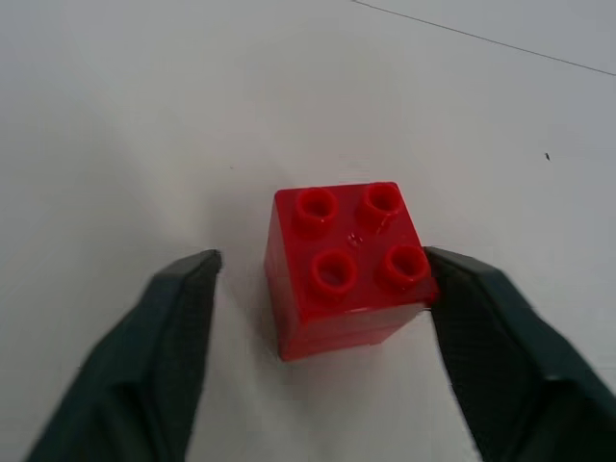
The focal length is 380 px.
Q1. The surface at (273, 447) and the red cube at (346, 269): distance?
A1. 4.8 centimeters.

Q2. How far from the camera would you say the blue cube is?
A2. Can't see any blue cube.

